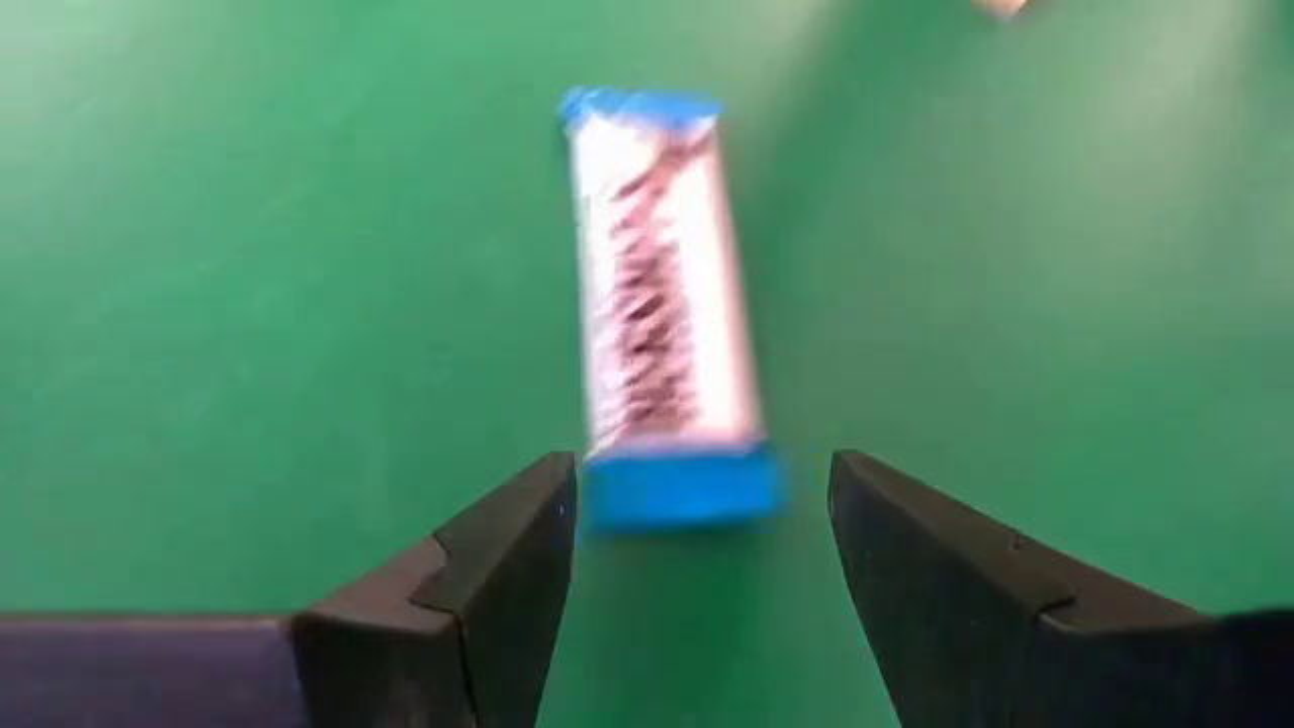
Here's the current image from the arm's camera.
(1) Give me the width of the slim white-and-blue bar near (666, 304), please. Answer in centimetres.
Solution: 3.5 centimetres.
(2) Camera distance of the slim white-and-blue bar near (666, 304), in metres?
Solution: 0.131 metres.
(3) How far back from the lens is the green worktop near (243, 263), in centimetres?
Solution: 12.1 centimetres.
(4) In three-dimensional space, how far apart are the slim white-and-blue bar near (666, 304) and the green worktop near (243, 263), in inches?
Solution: 3.1 inches.
